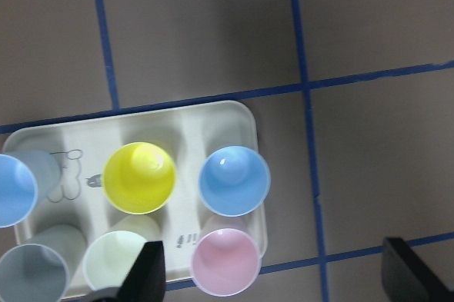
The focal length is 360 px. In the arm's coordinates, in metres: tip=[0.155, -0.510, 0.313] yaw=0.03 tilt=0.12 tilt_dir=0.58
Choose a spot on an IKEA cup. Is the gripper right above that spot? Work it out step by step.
IKEA cup: at (138, 179)
Spot straight below the gripper: (233, 153)
Error right in the image ≈ -0.117 m
Error up in the image ≈ -0.028 m
Image right, in the arm's axes = (cos(yaw), sin(yaw)) = (cos(0.03), sin(0.03)) = (1.000, 0.030)
Image up, in the arm's axes = (-sin(yaw), cos(yaw)) = (-0.030, 1.000)
Move = error right × image right + error up × image up = -0.117 × (1.000, 0.030) + (-0.028) × (-0.030, 1.000) = (-0.116, -0.032) m
New position = tip + move = (0.155, -0.510) + (-0.116, -0.032) = (0.039, -0.542) m
Distance to move = √((-0.116)² + (-0.032)²) = 0.120 m
Lined up (within 0.02 m)? 0.120 ≥ 0.02, so no
